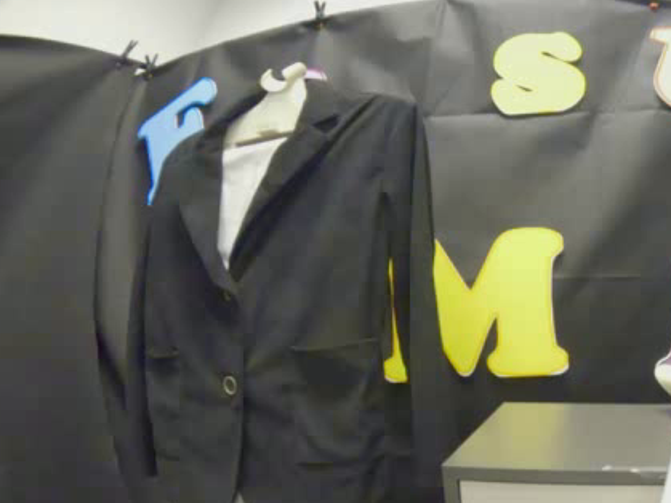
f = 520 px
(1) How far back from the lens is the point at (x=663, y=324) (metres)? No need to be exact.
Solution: It's roughly 0.81 metres from the lens.
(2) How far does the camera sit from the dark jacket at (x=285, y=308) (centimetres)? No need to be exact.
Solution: The dark jacket at (x=285, y=308) sits about 63 centimetres away.
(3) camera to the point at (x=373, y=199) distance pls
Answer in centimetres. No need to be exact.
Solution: Estimated at 65 centimetres.
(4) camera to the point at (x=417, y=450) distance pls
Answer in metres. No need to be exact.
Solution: Depth: 0.56 metres.
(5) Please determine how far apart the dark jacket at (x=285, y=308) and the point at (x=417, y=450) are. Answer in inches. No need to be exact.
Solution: Close to 10 inches.
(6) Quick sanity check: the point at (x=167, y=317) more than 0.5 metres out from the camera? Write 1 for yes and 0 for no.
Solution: 1
